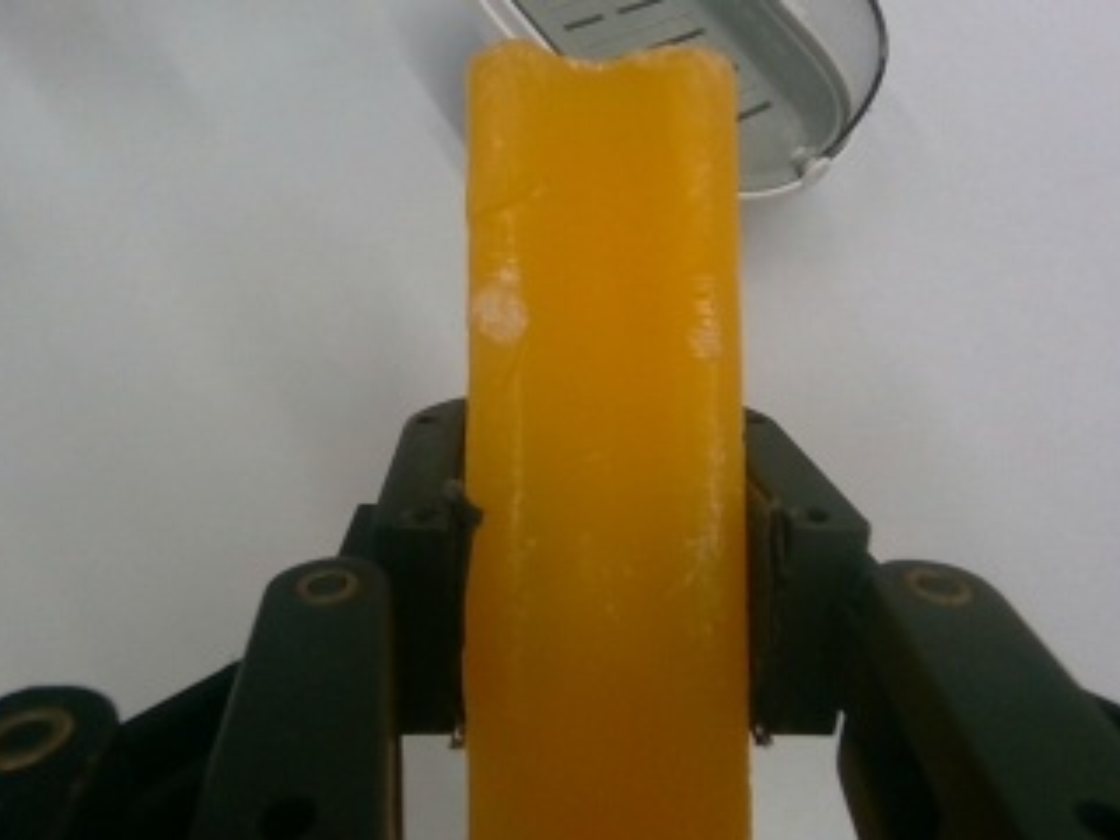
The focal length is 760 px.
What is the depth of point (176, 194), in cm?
24.9
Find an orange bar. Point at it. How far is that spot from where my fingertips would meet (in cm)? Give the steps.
Where the fingertips would meet: at (580, 463), depth ≈ 11.2 cm
Orange bar: at (607, 596), depth ≈ 8.1 cm
Ahead = object depth - fingertip depth = 8.1 - 11.2 = -3.1 cm
Right of the fingertips ≈ 0.0 cm
Down from the fingertips ≈ 1.2 cm
Distance = √(ahead² + right² + down²) = √((-3.1)² + 0.0² + 1.2²) = 3.3 cm
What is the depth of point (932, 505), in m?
0.233
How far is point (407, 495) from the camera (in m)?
0.083
